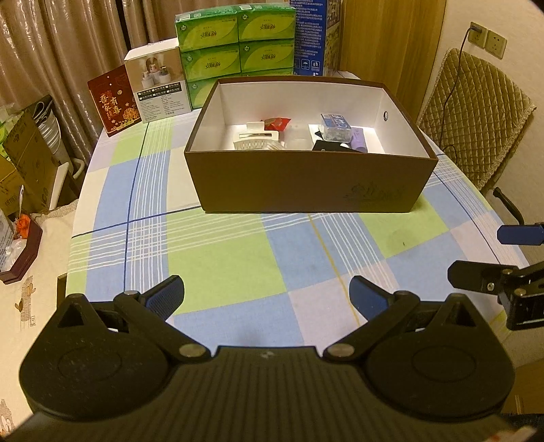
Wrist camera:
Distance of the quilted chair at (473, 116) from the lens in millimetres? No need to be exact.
636 mm

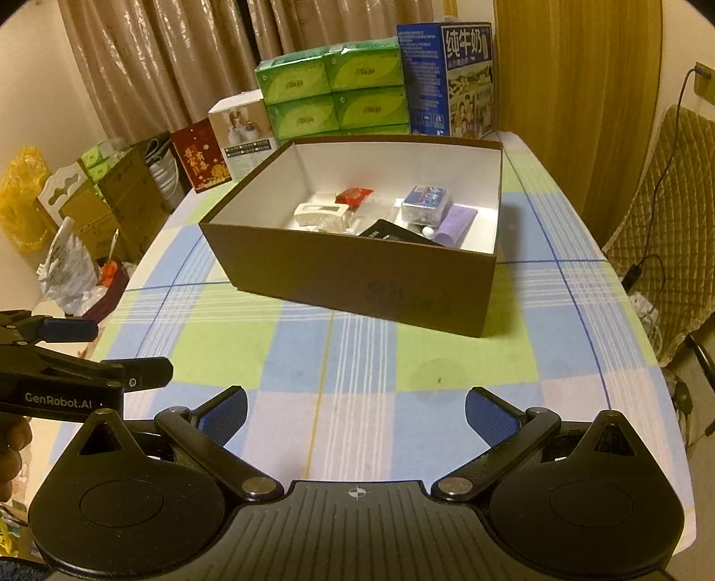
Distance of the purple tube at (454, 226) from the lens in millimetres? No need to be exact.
419 mm

